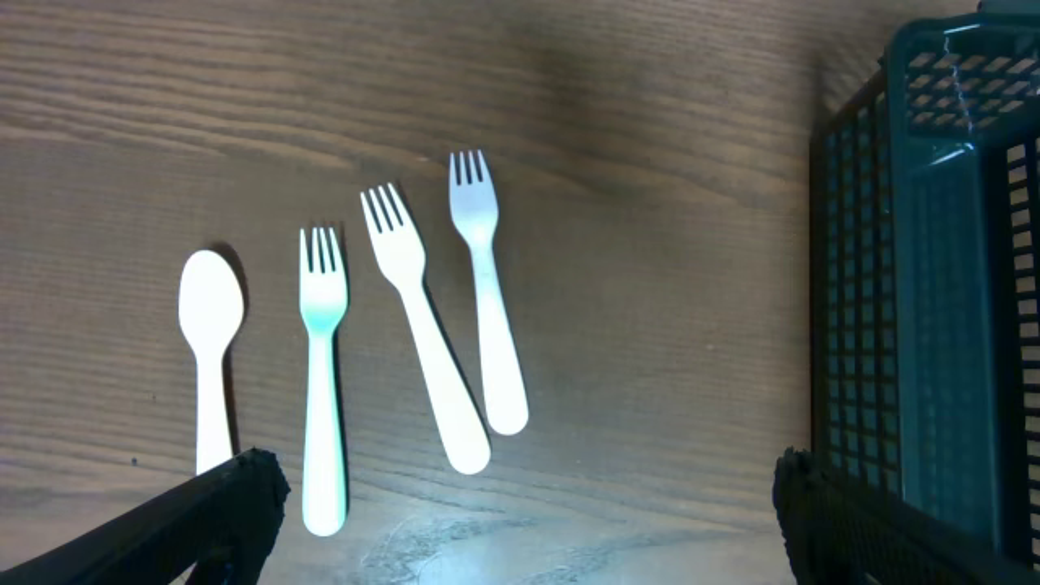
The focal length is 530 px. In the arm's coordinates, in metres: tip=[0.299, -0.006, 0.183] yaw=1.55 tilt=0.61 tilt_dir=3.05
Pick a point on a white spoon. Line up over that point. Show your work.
White spoon: pixel (212, 293)
Where the gripper would land: (505, 408)
Gap right in the image ≈ -0.159 m
Gap up in the image ≈ 0.060 m
Image right, in the arm's axes = (cos(yaw), sin(yaw)) = (cos(1.55), sin(1.55)) = (0.021, 1.000)
Image up, in the arm's axes = (-sin(yaw), cos(yaw)) = (-1.000, 0.021)
Move = gap right × image right + gap up × image up = -0.159 × (0.021, 1.000) + 0.060 × (-1.000, 0.021) = (-0.063, -0.158) m
New position = tip + move = (0.299, -0.006) + (-0.063, -0.158) = (0.236, -0.164) m
Length of the move = √((-0.063)² + (-0.158)²) = 0.170 m
Lined up before the move (within 0.02 m)? 0.170 ≥ 0.02, so no
